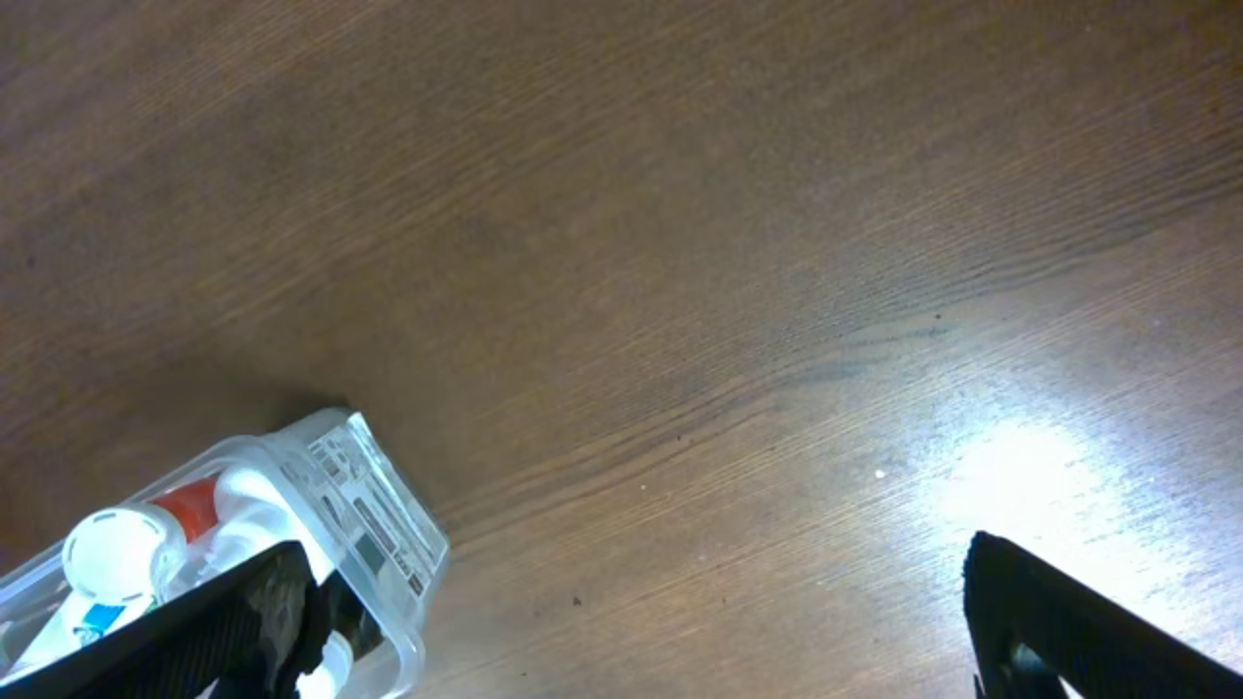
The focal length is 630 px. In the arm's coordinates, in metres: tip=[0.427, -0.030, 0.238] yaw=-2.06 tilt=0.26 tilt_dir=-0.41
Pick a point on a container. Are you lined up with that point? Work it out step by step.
Container: pixel (321, 459)
Going straight down, the gripper lands at: (627, 333)
Error right in the picture ≈ -0.137 m
Error up in the picture ≈ -0.048 m
Picture right, in the arm's axes = (cos(yaw), sin(yaw)) = (cos(-2.06), sin(-2.06)) = (-0.470, -0.883)
Picture up, in the arm's axes = (-sin(yaw), cos(yaw)) = (0.883, -0.470)
Move = error right * picture right + error up * picture up = -0.137 * (-0.470, -0.883) + (-0.048) * (0.883, -0.470) = (0.022, 0.144) m
New position = tip + move = (0.427, -0.030) + (0.022, 0.144) = (0.449, 0.114) m
Length of the move = sqrt(0.022^2 + 0.144^2) = 0.146 m
Lined up (within 0.02 m)? 0.146 >= 0.02, so no
